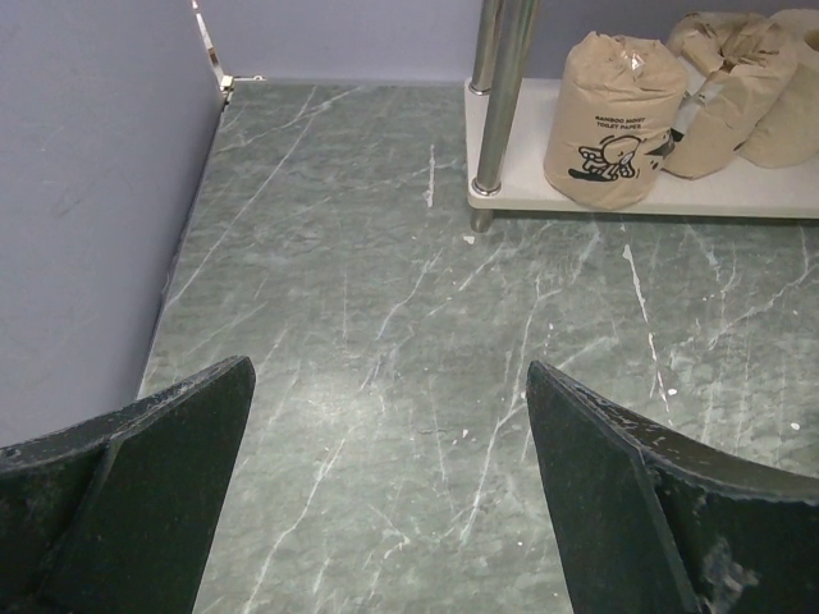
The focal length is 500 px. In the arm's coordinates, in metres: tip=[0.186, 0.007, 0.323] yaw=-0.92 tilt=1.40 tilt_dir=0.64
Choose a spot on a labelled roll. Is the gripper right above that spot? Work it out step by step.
Labelled roll: at (623, 83)
Going straight down, the gripper lands at: (404, 522)
Offset right in the picture ≈ 0.174 m
Offset up in the picture ≈ 0.310 m
Picture right, in the arm's axes = (cos(yaw), sin(yaw)) = (cos(-0.92), sin(-0.92)) = (0.606, -0.796)
Picture up, in the arm's axes = (-sin(yaw), cos(yaw)) = (0.796, 0.606)
Move = offset right × picture right + offset up × picture up = 0.174 × (0.606, -0.796) + 0.310 × (0.796, 0.606) = (0.352, 0.049) m
Target = tip + move = (0.186, 0.007) + (0.352, 0.049) = (0.538, 0.056) m
Length of the move = √(0.352² + 0.049²) = 0.355 m
Lined up (within 0.02 m)? 0.355 ≥ 0.02, so no
